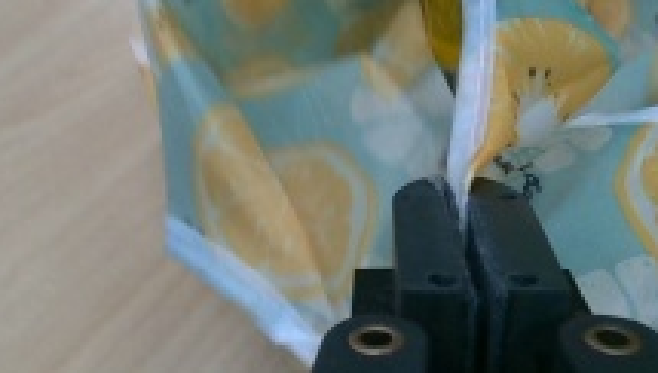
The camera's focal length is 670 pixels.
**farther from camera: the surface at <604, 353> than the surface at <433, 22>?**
No

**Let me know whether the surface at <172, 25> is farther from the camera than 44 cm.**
No

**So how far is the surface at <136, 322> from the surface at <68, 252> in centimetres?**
4.1 cm

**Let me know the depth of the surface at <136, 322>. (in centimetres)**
22.0 cm

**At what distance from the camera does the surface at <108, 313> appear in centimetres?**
22.3 cm

